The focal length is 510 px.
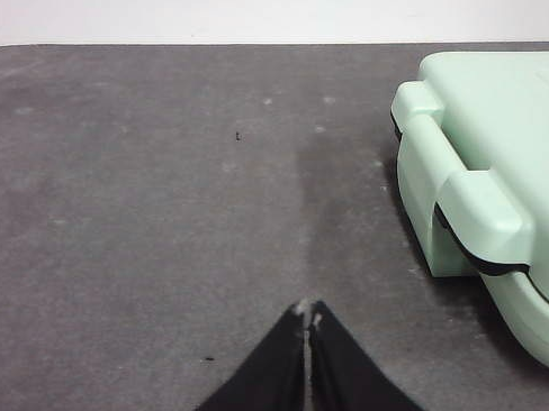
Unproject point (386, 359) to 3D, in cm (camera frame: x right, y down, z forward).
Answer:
(5.6, 7.7, 25.2)

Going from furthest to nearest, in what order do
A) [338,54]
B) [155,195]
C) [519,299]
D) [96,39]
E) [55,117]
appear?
[96,39] → [338,54] → [55,117] → [155,195] → [519,299]

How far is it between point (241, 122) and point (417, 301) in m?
0.26

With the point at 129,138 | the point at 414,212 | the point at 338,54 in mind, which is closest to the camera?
the point at 414,212

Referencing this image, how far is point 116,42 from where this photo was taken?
690 millimetres

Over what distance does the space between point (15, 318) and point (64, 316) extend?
25 mm

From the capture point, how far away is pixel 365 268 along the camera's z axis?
307mm

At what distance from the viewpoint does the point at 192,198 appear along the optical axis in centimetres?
37.7

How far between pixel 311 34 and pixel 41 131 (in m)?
0.38

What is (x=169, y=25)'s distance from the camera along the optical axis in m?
0.68

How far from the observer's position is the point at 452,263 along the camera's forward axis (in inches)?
11.05

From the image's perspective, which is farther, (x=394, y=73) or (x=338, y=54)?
(x=338, y=54)

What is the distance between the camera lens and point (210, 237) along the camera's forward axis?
0.34 meters

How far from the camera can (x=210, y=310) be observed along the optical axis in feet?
0.93

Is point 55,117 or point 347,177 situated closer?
point 347,177

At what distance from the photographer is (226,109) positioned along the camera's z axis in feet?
1.68

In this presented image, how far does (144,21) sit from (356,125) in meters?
0.36

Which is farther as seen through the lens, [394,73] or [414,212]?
[394,73]

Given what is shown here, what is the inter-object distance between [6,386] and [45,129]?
286mm

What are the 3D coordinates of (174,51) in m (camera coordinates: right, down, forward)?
(-0.127, -0.199, 0.664)

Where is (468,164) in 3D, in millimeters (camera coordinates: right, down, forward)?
(105, -22, 272)

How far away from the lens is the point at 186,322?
0.28m

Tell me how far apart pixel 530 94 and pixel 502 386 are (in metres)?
0.17
